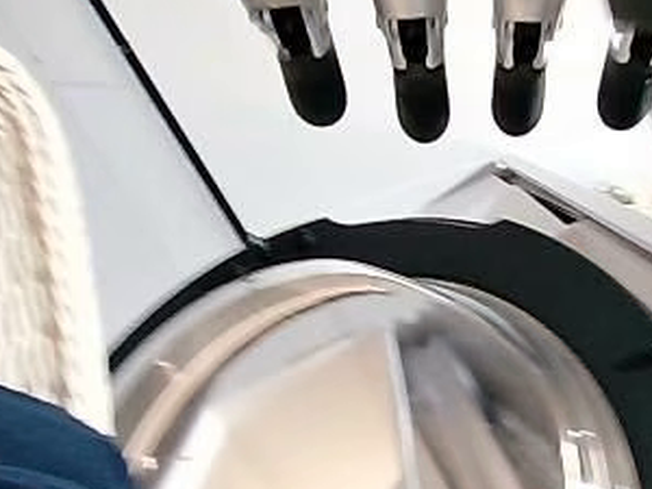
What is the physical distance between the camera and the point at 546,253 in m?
0.402

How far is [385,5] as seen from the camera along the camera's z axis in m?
0.148

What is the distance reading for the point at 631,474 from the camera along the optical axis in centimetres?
30.9

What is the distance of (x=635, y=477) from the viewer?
1.009ft

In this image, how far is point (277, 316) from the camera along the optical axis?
458mm

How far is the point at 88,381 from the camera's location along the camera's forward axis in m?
0.307

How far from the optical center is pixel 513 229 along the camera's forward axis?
1.384 feet

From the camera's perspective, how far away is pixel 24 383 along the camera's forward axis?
30.3 cm

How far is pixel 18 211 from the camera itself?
33.9cm
